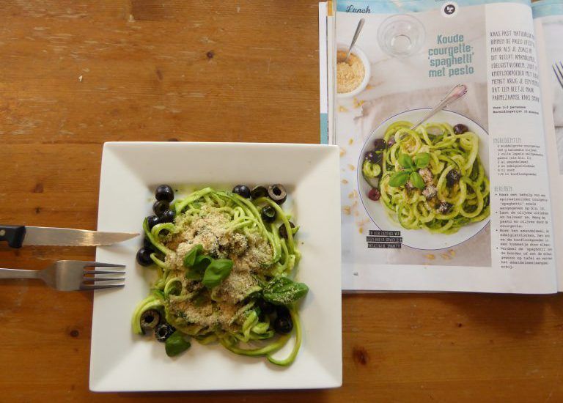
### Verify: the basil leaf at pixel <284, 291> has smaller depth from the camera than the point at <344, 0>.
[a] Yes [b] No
a

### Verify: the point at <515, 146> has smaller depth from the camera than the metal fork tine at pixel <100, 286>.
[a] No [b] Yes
a

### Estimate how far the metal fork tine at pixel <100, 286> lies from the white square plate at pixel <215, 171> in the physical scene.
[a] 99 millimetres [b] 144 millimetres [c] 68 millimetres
b

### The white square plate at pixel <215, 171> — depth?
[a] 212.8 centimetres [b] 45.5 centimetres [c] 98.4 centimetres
b

